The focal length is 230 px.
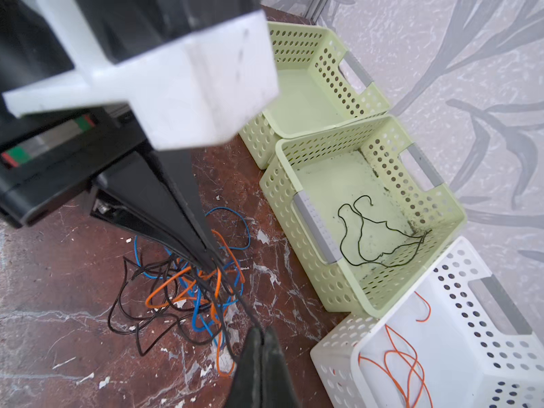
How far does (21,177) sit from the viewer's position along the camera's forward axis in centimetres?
7.3

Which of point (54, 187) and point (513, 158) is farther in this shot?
point (513, 158)

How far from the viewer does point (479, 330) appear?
374 millimetres

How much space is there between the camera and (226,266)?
0.893ft

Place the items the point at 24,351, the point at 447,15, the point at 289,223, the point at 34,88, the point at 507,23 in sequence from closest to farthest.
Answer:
the point at 34,88
the point at 24,351
the point at 289,223
the point at 507,23
the point at 447,15

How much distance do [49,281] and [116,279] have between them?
53mm

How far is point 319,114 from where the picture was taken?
1.563 feet

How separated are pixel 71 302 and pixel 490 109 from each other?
64.9 cm

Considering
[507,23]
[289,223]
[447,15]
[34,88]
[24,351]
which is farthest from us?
[447,15]

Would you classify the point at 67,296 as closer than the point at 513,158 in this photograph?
Yes

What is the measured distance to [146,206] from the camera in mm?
105

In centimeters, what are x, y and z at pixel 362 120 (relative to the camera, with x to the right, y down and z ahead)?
(14.6, -12.6, 38.0)

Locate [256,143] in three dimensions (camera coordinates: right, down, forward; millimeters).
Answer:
(-23, -81, 330)

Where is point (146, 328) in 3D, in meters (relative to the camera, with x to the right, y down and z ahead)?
(-0.122, 0.112, 0.215)

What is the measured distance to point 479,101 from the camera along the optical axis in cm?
43.1

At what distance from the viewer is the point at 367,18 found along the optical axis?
0.58 m

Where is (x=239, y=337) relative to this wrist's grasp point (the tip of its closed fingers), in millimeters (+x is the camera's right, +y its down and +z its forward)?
(-32, 85, 153)

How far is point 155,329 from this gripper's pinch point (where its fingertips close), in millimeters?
176

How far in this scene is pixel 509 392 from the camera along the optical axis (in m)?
0.34

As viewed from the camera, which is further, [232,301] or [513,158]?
[513,158]

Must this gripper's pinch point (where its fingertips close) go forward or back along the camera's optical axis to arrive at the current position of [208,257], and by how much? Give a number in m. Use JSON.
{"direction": "forward", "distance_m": 0.044}

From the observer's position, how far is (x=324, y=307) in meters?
0.31

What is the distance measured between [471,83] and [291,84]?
1.068 ft

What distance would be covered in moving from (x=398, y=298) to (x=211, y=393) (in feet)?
0.70

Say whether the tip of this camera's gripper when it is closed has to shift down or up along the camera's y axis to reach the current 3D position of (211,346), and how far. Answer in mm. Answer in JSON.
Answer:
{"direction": "down", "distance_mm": 87}

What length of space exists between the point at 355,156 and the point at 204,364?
0.42 m

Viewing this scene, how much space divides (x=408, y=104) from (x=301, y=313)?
1.600 feet
